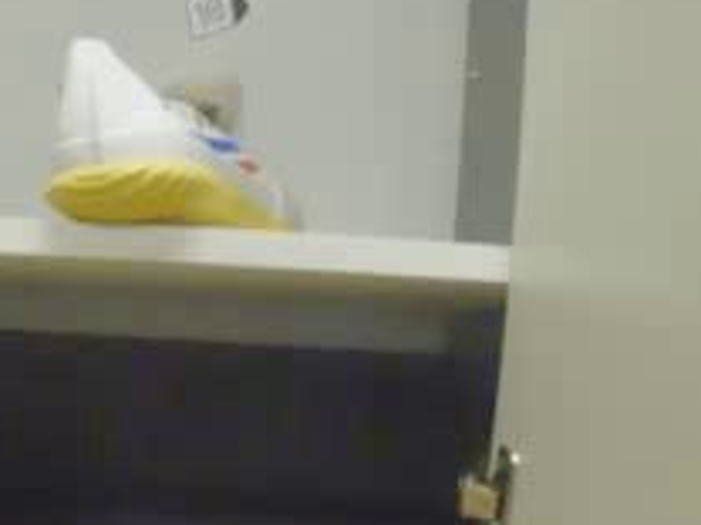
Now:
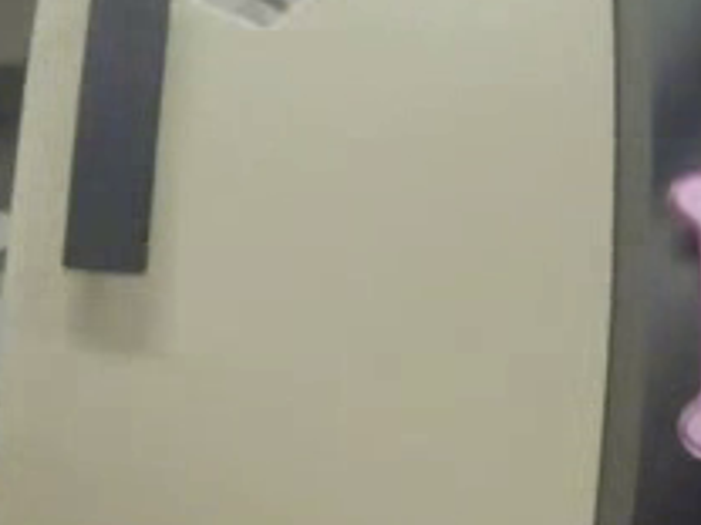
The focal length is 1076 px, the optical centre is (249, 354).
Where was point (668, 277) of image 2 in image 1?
hidden
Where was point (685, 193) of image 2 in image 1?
out of view
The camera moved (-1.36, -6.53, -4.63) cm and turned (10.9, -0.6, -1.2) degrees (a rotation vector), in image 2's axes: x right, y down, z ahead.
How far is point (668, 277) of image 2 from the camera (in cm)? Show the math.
In image 1: hidden, so can't triangulate
Depth ≈ 95.4 cm
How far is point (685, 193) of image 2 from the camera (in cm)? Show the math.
In image 1: out of view, so can't triangulate
Depth ≈ 95.7 cm
